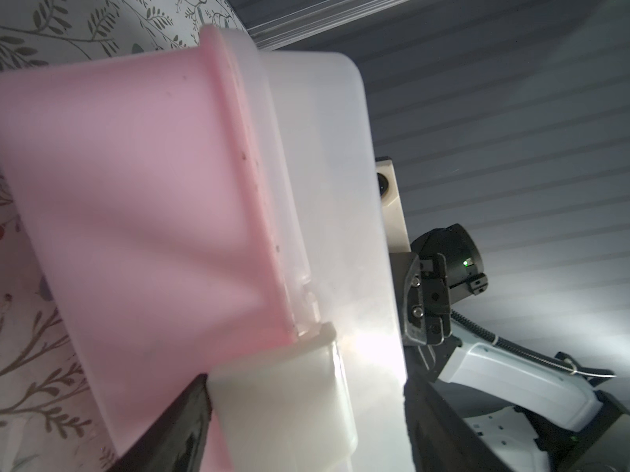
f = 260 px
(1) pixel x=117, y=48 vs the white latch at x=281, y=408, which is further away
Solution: pixel x=117, y=48
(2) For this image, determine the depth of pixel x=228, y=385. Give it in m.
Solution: About 0.083 meters.
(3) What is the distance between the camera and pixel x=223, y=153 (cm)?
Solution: Estimated at 8.5 centimeters.
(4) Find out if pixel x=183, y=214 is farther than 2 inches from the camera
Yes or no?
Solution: yes
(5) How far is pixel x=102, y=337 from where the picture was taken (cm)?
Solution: Approximately 8.7 centimeters.
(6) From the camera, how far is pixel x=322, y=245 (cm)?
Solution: It's roughly 10.3 centimeters from the lens.
